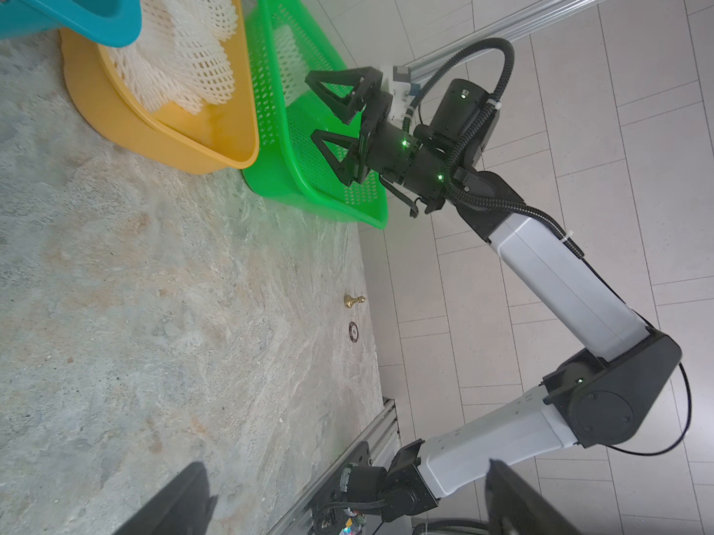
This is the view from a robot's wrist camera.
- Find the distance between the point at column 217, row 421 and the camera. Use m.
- Approx. 0.314 m.
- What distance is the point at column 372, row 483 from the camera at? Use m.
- Approx. 0.464 m.
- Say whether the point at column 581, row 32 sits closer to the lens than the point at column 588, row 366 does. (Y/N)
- N.
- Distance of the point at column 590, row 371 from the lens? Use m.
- Approx. 0.373 m.
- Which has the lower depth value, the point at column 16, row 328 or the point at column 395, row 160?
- The point at column 16, row 328.
